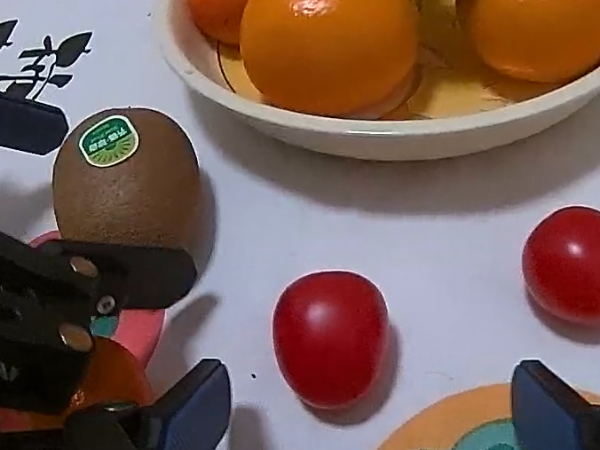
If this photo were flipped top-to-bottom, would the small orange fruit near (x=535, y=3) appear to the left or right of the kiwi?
right
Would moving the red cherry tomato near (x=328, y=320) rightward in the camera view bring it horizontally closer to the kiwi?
no
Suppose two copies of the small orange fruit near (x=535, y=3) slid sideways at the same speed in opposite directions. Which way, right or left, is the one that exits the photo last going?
left
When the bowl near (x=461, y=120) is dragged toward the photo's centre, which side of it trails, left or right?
right
